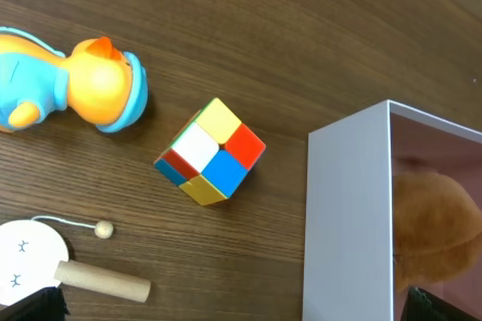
Query: which direction does the wooden handle need to be dragged to reach the colourful puzzle cube @ (x=211, y=156), right or left?
Result: Right.
Query: Camera directions only: what left/right, up/down and forward/back move takes the small orange toy @ (x=18, y=82) to the colourful puzzle cube @ (x=211, y=156)?
Result: Right by 10.0 cm, down by 3.7 cm, forward by 4.3 cm.
Query: In the displayed image, does the colourful puzzle cube @ (x=211, y=156) lie down or up relative to the wooden handle?
Result: Up.
